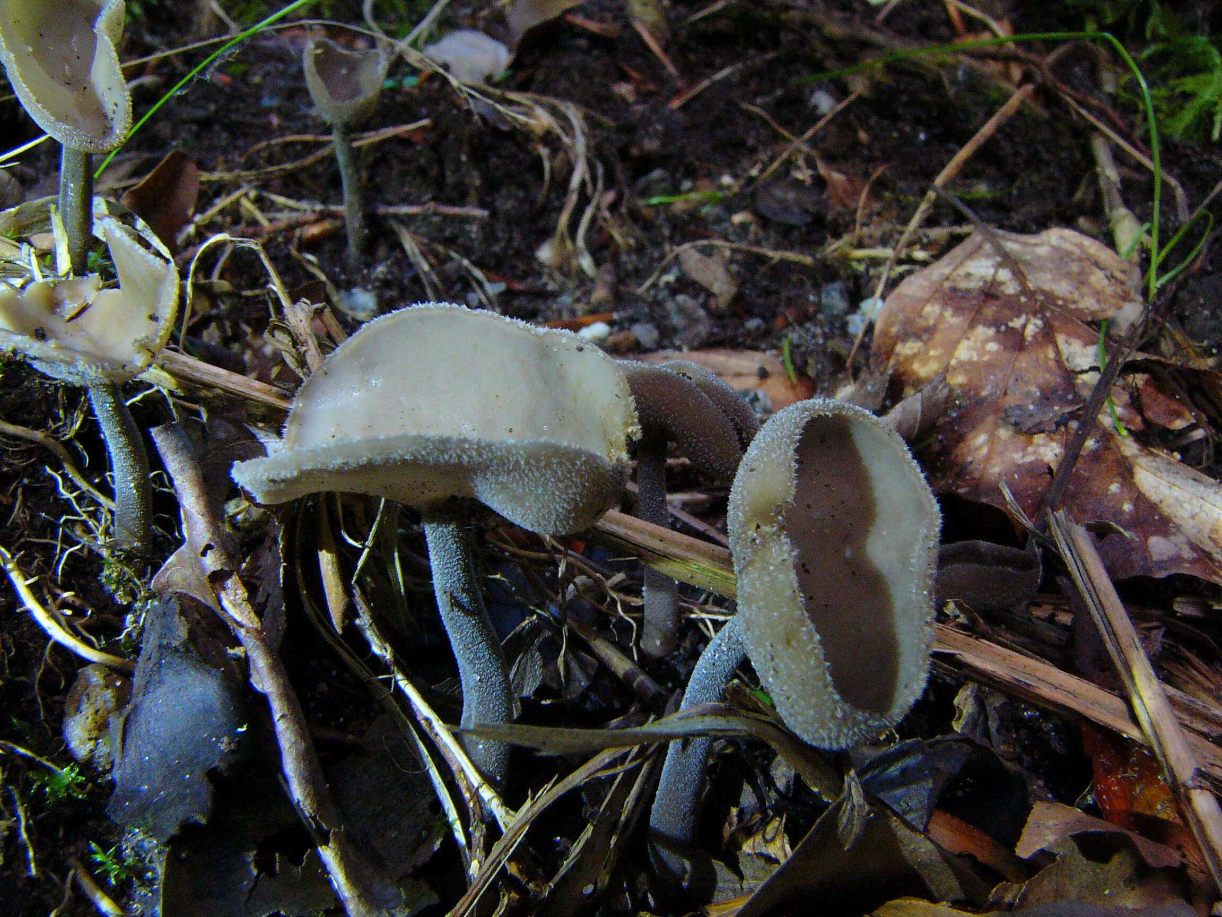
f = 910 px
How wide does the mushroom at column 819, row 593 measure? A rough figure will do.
16 mm
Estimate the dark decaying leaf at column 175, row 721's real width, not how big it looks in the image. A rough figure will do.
10 mm
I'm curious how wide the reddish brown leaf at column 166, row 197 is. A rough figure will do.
8 mm
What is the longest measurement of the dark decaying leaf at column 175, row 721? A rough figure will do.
19 mm
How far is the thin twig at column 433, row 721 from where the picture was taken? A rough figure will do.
81 mm
